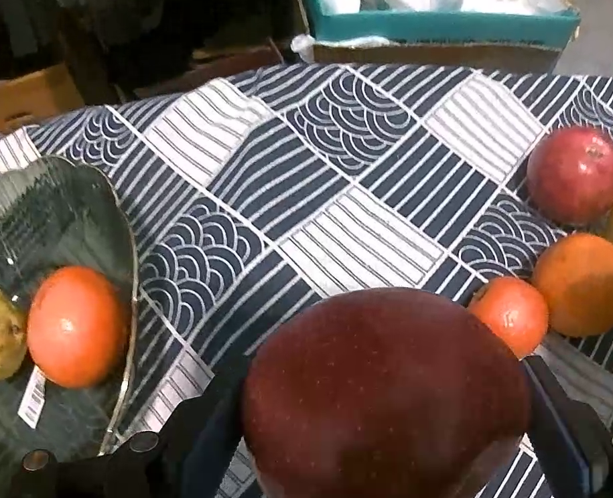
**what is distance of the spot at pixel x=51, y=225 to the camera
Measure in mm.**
The camera is 276 mm from the spot at pixel x=51, y=225.

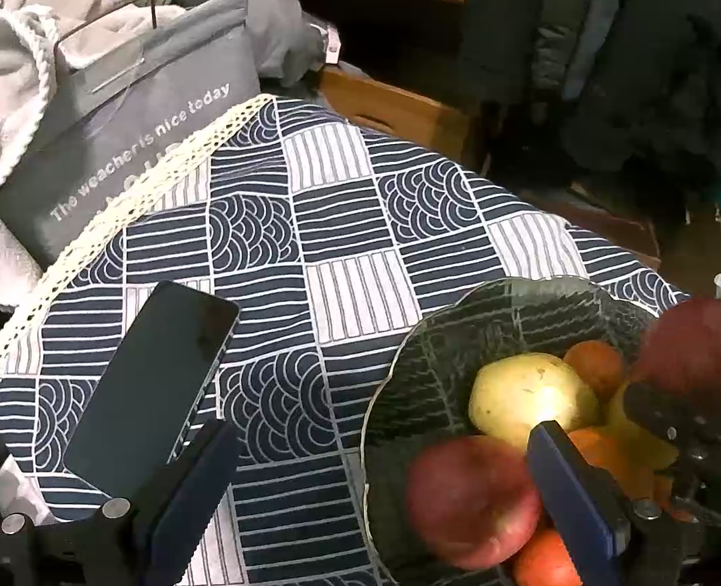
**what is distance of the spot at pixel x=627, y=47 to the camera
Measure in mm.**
The camera is 334 mm from the spot at pixel x=627, y=47.

